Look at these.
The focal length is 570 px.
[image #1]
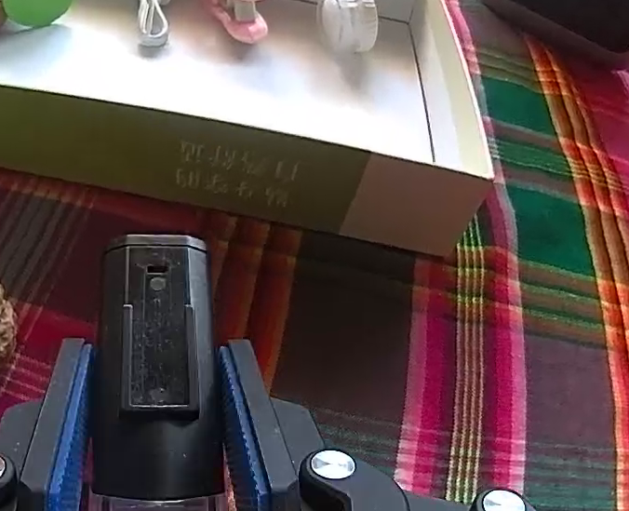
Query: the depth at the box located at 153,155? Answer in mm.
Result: ~154 mm
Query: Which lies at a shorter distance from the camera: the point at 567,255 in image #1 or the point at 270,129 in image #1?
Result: the point at 270,129 in image #1
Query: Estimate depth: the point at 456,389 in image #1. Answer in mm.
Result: ~156 mm
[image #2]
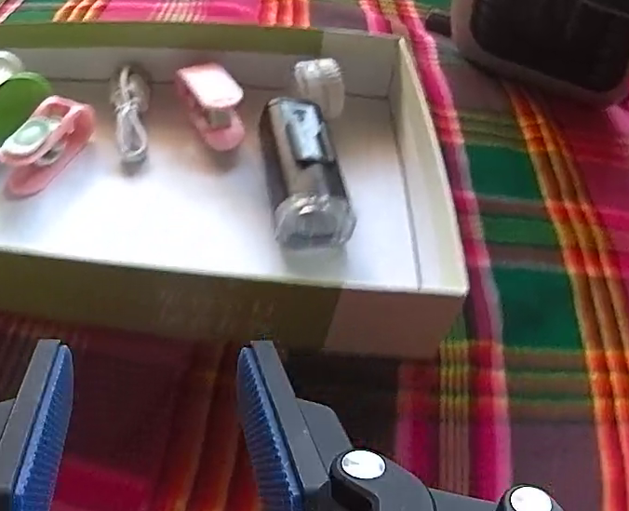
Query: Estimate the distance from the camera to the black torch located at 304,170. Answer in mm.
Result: ~205 mm
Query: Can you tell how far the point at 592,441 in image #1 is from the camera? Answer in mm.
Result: ~156 mm
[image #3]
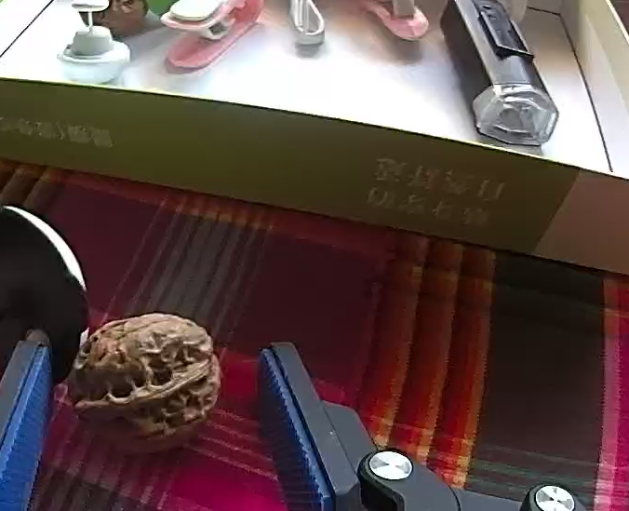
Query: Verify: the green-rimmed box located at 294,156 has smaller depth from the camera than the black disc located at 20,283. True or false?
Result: false
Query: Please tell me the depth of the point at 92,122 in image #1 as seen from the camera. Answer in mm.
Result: ~145 mm
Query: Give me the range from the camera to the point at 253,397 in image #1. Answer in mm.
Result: ~100 mm
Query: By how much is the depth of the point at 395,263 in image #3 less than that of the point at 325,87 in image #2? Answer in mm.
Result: 84 mm
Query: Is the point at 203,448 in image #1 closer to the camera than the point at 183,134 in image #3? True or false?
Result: true
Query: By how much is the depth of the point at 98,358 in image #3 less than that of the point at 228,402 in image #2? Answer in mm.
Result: 62 mm
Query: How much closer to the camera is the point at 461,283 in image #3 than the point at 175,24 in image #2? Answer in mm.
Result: 90 mm
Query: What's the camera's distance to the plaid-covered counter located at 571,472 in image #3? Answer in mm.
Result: ~125 mm
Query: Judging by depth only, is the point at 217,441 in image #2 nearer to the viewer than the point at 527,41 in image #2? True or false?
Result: true
